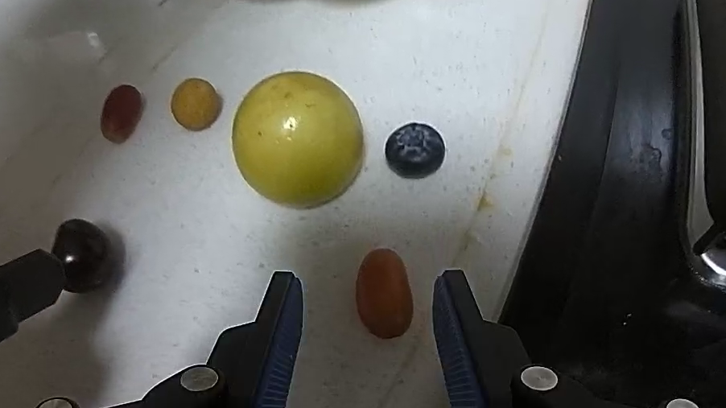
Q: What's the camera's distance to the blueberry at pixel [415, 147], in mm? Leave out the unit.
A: 182
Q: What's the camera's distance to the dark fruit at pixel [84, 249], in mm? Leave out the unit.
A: 162
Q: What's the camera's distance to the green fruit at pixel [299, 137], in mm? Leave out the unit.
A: 160
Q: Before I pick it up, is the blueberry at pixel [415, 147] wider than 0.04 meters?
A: No
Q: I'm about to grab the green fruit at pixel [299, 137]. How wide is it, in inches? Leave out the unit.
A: 1.8
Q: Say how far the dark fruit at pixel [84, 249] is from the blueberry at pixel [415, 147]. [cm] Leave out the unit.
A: 13.1
